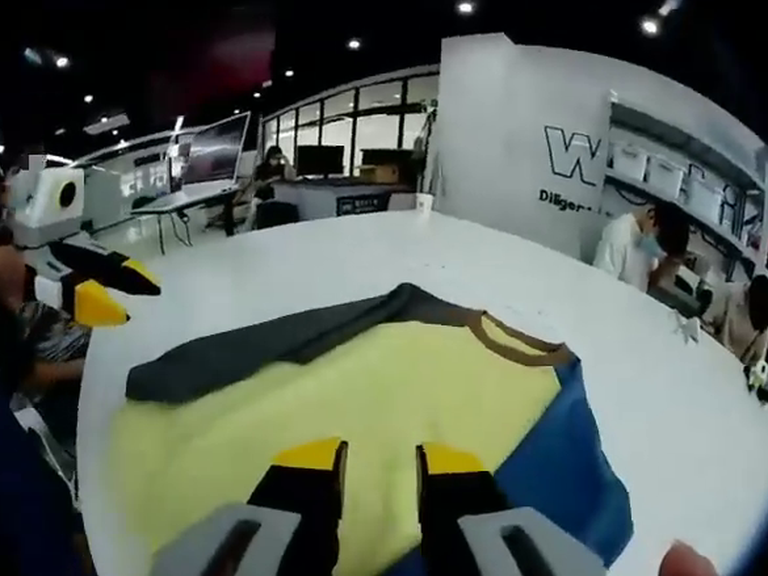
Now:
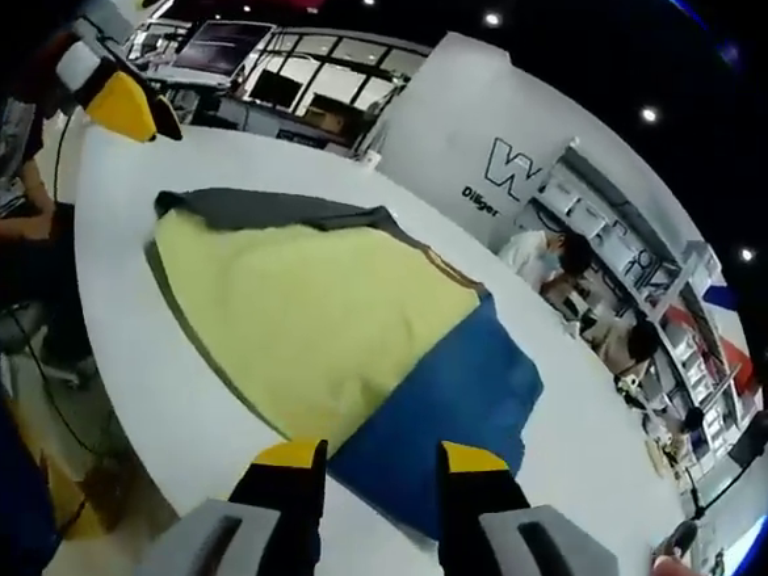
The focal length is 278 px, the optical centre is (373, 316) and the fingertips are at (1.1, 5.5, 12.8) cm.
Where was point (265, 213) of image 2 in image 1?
[237, 361]
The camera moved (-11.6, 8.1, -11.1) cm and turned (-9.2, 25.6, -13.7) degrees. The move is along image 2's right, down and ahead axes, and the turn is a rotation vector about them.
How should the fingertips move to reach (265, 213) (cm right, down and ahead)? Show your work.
Match in image 1: (237, 361)
Lens distortion: noticeable, but triangulation still works here
Without the rotation = (237, 361) rotated by (9.2, -25.6, 13.7) degrees = (19, 258)
Disparity in x = 19 - 265 = -246 px
Pixels from centre = 19 - 373 = -354 px
Depth = (focal length · move right - pixels from centre · move ahead) / disparity = (278 · (-11.6) - (-354) · (-11.1)) / (-246) = (-3224.8 - 3929.4) / (-246) = -7154.2 / (-246) = 29.1 cm
Right of the camera ≈ -12.6 cm
Down from the camera ≈ -12.1 cm
Offset = (right, down, depth) - fingertips = (-12.6, -12.1, 29.1) - (1.1, 5.5, 12.8) = (-13.7, -17.6, 16.3) cm
Between the fingers? no
